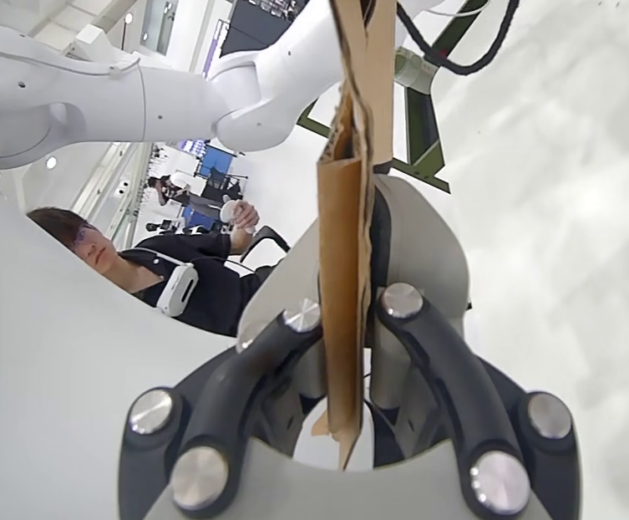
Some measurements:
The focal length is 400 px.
the spot at pixel 218,307 vs the spot at pixel 165,323, which is further away
[a] the spot at pixel 218,307
[b] the spot at pixel 165,323
[a]
the spot at pixel 159,43 vs the spot at pixel 18,517, which is further away
[a] the spot at pixel 18,517
[b] the spot at pixel 159,43
[b]
the spot at pixel 79,14 vs the spot at pixel 296,59, which is further away
[a] the spot at pixel 79,14
[b] the spot at pixel 296,59
[a]
What depth does the camera see the spot at pixel 268,182 at?
[a] 400.8 centimetres
[b] 732.7 centimetres
[a]
